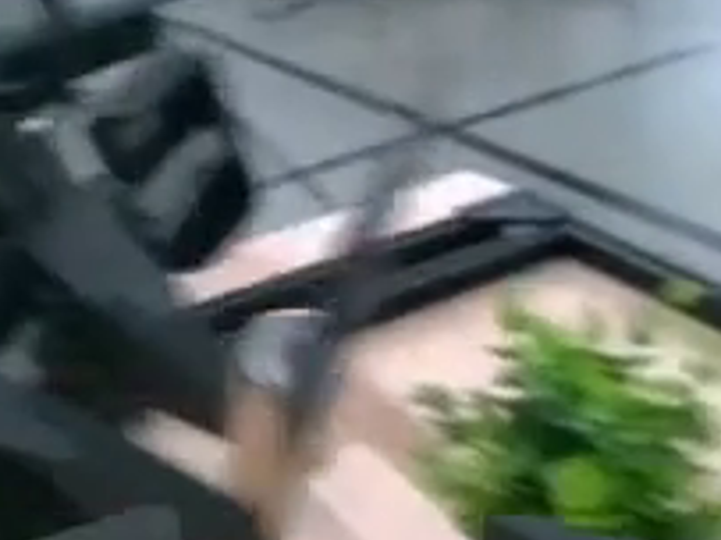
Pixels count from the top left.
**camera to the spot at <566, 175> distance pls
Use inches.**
131.8

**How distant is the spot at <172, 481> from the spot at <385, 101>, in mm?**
3904

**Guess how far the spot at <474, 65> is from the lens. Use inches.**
170.6

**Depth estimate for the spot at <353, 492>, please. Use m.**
0.596

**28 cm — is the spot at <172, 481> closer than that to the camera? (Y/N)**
Y

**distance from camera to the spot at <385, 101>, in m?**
4.074

